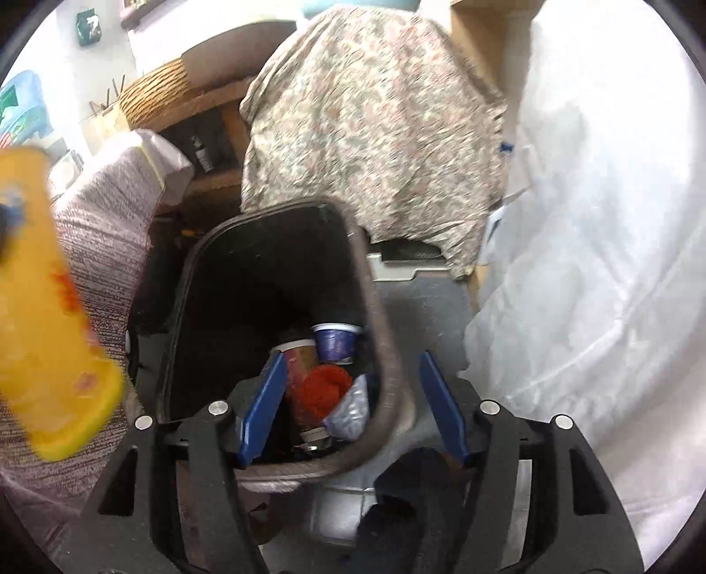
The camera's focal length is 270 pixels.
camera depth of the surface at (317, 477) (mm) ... 134
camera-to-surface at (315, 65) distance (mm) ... 378
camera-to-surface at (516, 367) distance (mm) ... 327
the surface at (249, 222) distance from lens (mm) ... 324
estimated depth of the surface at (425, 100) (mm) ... 426
